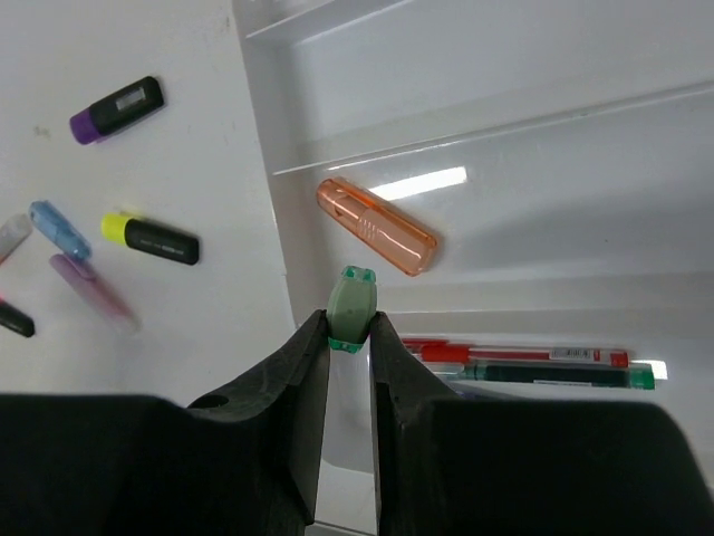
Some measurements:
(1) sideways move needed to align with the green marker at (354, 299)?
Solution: Right by 0.2 cm.
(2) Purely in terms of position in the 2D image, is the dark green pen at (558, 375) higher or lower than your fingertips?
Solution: Lower.
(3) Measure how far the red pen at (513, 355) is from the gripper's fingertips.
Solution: About 14.4 cm.
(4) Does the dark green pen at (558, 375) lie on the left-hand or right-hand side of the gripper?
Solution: Right.
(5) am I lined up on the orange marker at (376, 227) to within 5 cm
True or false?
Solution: False.
